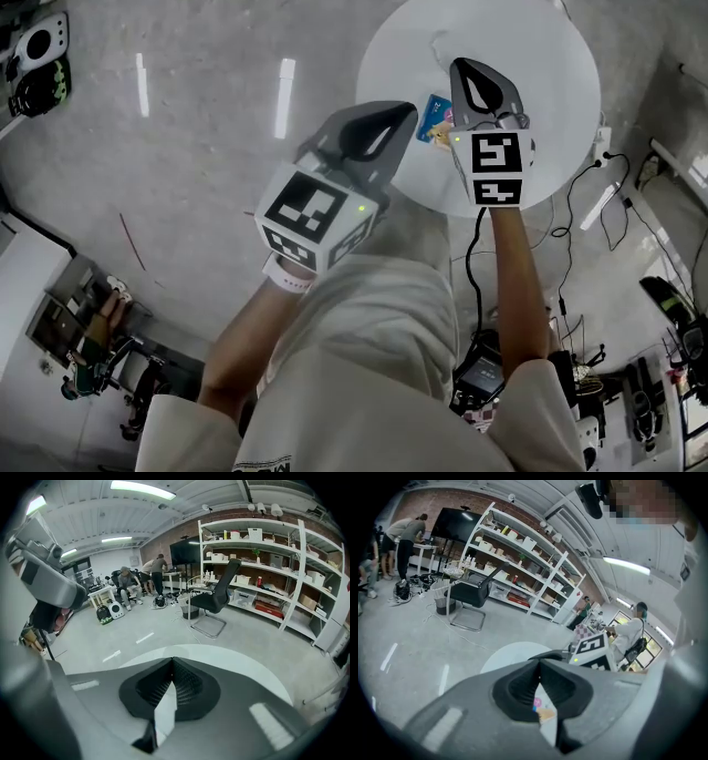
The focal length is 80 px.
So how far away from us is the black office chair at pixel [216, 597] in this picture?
97.2 cm
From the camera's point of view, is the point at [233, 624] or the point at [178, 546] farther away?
the point at [178, 546]
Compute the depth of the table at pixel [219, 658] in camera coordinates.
22.8 cm
